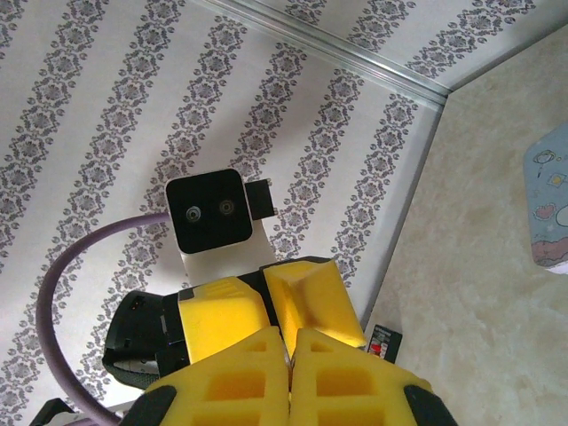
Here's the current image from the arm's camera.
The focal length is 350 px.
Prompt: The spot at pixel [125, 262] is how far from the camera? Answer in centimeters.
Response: 69.2

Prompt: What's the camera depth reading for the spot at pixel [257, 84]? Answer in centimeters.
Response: 72.9

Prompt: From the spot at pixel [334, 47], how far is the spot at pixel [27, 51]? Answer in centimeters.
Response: 60.5

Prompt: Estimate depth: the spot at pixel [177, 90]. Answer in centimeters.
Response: 70.0

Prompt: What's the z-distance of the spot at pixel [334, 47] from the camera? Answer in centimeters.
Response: 72.4

